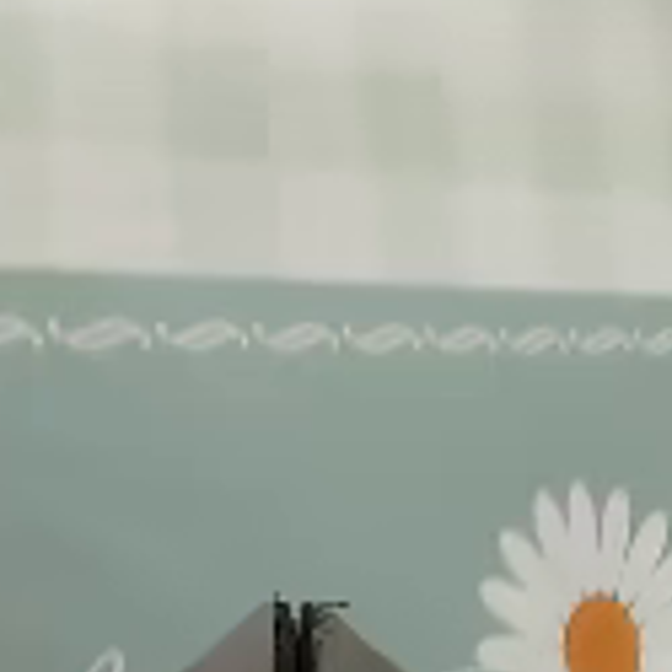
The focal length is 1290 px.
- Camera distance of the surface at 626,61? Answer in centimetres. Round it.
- 55 centimetres
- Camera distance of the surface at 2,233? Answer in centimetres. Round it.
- 38 centimetres
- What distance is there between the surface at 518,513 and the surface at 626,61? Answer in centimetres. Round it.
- 21 centimetres
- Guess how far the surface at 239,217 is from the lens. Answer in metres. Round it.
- 0.42 metres
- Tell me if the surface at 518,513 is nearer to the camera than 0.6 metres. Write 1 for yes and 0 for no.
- 1
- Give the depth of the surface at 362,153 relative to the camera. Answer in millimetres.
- 460 millimetres
